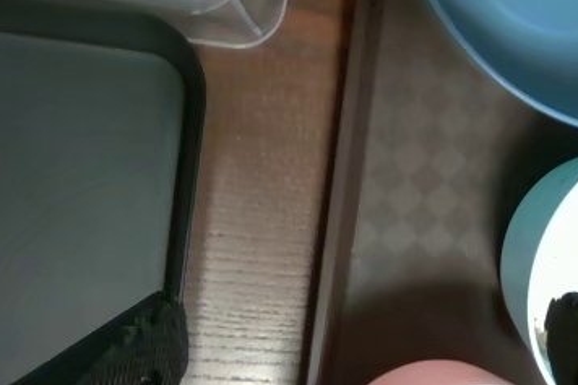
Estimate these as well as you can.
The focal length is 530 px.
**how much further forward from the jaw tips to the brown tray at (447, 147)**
136 mm

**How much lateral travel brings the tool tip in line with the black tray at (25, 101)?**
left 124 mm

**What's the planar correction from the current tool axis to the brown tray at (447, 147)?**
right 36 mm, down 35 mm

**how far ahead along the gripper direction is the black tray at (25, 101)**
106 mm

